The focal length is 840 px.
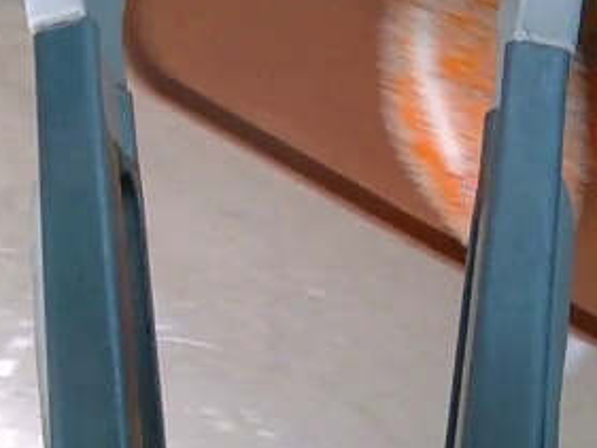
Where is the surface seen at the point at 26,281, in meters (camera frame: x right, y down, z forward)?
(-0.104, 0.022, 0.318)

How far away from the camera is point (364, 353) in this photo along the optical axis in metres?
0.313

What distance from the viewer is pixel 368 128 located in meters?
0.308

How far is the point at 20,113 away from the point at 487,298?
10.69 inches

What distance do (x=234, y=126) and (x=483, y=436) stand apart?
0.243 metres

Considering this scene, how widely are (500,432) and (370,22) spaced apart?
0.812 ft

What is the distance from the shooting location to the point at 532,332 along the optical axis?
0.261ft

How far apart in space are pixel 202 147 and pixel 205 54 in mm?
35

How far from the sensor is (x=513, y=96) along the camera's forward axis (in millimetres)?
84

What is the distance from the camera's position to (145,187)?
31.5 centimetres

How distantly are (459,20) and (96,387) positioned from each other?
20.7 cm

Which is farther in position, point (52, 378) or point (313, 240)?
point (313, 240)

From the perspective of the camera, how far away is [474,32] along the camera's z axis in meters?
0.254

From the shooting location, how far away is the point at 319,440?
31.4cm

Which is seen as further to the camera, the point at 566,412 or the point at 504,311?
the point at 566,412

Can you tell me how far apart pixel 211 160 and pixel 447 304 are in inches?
4.07

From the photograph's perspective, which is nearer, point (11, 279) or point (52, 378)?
point (52, 378)

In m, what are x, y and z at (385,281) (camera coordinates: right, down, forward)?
(0.032, 0.021, 0.312)

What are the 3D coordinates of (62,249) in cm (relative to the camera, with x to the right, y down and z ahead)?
(-2.3, 0.2, 8.2)

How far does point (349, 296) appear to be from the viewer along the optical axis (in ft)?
1.026

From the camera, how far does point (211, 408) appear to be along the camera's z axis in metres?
0.315
